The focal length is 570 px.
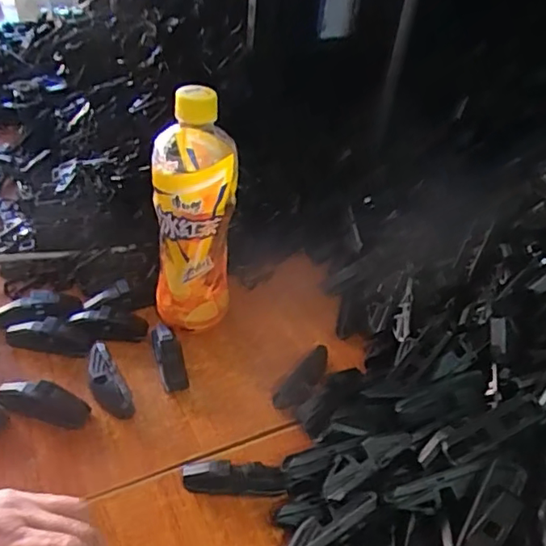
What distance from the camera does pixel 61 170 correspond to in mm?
621

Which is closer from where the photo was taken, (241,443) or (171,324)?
(241,443)

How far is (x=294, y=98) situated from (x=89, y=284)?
40.4cm

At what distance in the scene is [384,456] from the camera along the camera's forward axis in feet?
1.27

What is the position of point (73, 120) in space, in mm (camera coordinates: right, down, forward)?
(-239, -183, 681)

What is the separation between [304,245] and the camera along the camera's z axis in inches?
25.23

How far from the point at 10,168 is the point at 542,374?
612 mm

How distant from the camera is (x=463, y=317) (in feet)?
1.63

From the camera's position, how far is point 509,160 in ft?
2.09

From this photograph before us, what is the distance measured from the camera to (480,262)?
0.53 metres

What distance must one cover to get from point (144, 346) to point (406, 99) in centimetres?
40.6

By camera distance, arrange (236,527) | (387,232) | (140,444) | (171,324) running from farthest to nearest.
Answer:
1. (387,232)
2. (171,324)
3. (140,444)
4. (236,527)

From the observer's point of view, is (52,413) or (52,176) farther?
(52,176)

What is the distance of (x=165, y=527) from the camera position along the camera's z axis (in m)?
0.38

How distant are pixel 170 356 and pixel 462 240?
297 mm

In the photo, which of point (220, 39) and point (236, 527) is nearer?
point (236, 527)

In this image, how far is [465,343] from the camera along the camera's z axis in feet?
1.55

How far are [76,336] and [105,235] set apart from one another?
12.8 centimetres

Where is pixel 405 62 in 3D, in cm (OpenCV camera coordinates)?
(14.5, -23.1, 62.2)

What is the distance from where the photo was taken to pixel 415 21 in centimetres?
60.6

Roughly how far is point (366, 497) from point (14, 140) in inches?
25.45

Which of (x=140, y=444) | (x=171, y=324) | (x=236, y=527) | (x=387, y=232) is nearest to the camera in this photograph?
(x=236, y=527)

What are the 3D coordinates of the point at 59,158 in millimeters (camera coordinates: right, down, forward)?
(-247, -132, 655)
